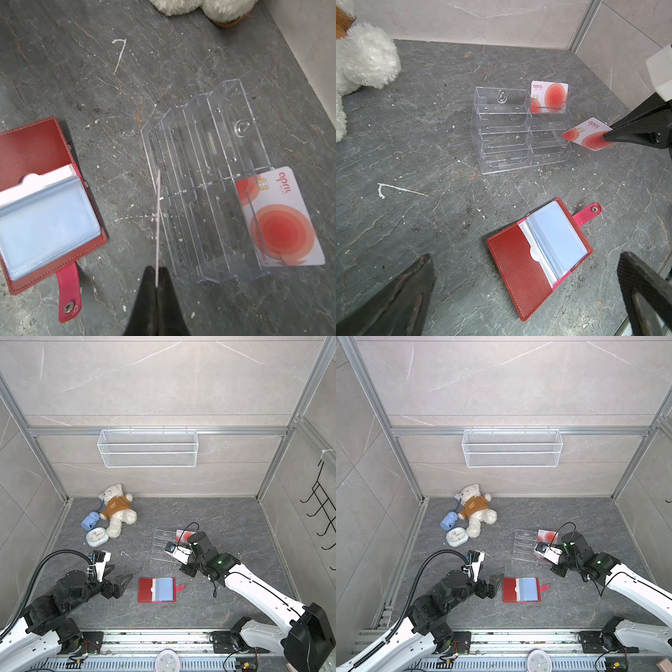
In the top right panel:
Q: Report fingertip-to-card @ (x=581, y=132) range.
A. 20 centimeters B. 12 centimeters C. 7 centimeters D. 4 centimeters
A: A. 20 centimeters
